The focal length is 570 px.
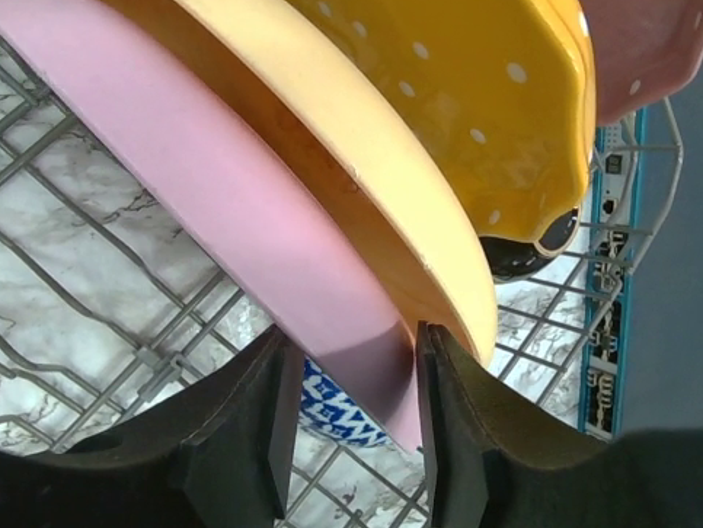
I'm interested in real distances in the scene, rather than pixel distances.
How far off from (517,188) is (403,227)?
0.389 feet

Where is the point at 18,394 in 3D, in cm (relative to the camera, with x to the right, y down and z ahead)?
(-15.5, 6.1, 27.4)

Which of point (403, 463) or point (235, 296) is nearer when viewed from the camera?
point (235, 296)

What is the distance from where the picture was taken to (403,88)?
24.6cm

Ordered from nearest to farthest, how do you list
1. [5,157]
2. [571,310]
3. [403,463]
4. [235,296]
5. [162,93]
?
[162,93], [5,157], [235,296], [403,463], [571,310]

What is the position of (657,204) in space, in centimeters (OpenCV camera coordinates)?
(25.5, -5.0, 45.9)

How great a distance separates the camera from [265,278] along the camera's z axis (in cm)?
11.9

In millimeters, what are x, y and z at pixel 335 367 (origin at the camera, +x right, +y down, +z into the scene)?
(-4, 23, 130)

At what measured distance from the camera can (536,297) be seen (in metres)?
0.468

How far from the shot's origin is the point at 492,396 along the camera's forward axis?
92 millimetres

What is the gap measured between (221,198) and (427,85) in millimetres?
144

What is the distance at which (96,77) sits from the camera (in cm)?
11.2

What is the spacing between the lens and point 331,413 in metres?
0.315

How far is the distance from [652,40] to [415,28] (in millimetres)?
117

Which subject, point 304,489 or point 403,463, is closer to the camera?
point 304,489

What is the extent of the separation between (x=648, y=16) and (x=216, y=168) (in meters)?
0.221

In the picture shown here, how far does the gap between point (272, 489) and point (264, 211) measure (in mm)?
55

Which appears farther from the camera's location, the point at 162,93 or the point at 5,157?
the point at 5,157

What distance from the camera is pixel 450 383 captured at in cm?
10.0

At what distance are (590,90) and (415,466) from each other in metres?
0.333

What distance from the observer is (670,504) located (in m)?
0.031

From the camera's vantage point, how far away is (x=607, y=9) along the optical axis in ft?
0.834

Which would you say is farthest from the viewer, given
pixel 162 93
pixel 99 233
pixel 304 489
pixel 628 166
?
pixel 628 166
